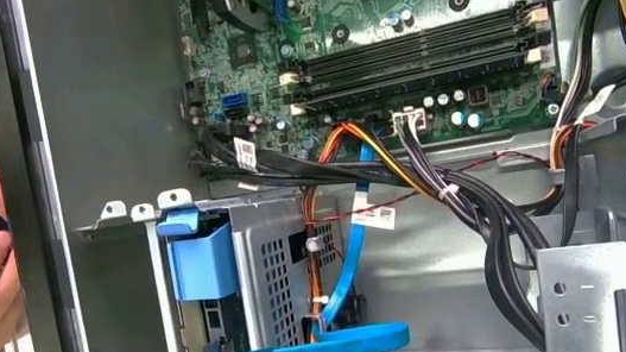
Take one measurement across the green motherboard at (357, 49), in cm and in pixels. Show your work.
Real size ≈ 24.5 cm
Endpoints: (183, 49), (554, 49)
Size in the image = 554 - 183 = 371 px
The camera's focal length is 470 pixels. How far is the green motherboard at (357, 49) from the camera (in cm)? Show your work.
Distance from the camera = focal length · real size / size in the image = 470 · 24.5 / 371 = 31.0 cm
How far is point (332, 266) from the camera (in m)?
0.292
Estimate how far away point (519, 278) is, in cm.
20.3
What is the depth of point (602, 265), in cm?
14.2
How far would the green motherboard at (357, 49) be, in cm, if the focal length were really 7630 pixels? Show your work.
Distance from the camera = focal length · real size / size in the image = 7630 · 24.5 / 371 = 503.9 cm
